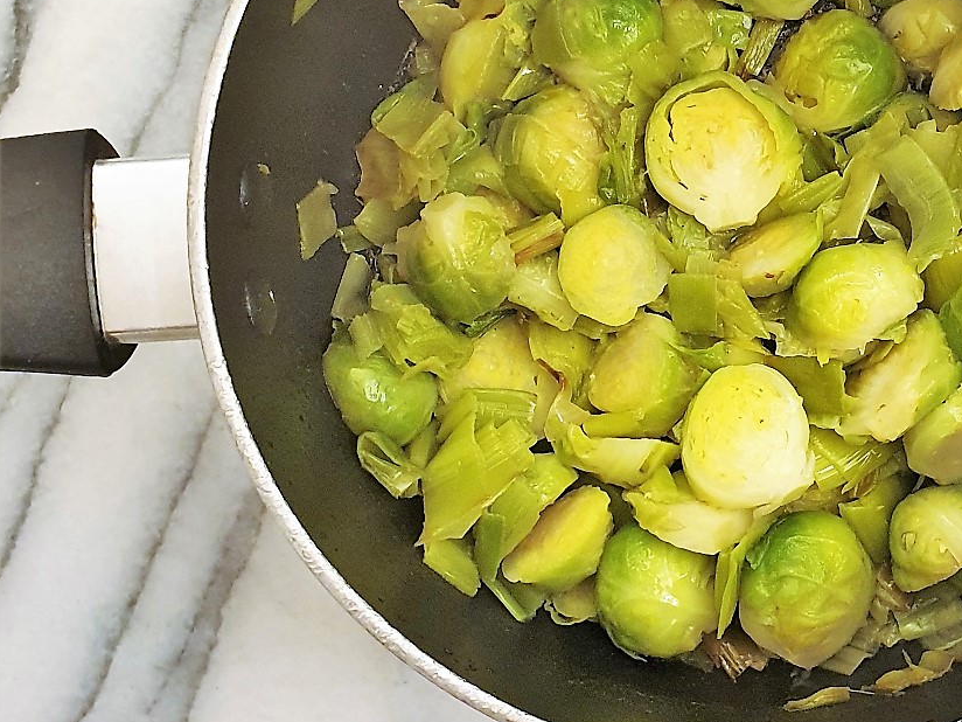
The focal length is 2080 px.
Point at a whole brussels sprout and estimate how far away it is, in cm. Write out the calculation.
Position in the image: (722, 151)
Edges: (656, 103), (779, 193)
Apparent span = sqrt((779 - 656)^2 + (193 - 103)^2) = 152 px
Real span: about 2.8 cm
Depth = focal length * real span / apparent span = 2080 * 2.8 / 152 = 38.3 cm
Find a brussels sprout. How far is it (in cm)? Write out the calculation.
Position in the image: (806, 588)
Edges: (785, 658), (828, 513)
Apparent span = sqrt((828 - 785)^2 + (658 - 513)^2) = 151 px
Real span: about 2.8 cm
Depth = focal length * real span / apparent span = 2080 * 2.8 / 151 = 38.6 cm
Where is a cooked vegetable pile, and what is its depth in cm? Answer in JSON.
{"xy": [758, 258], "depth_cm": 39.3}
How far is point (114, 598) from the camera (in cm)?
42.6
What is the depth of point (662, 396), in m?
0.39
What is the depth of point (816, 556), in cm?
38.1
